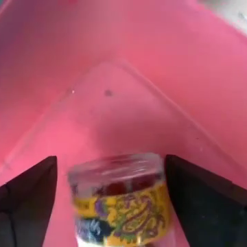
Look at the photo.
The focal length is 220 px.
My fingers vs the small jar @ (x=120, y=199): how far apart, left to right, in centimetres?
That's 0.1 centimeters to the right.

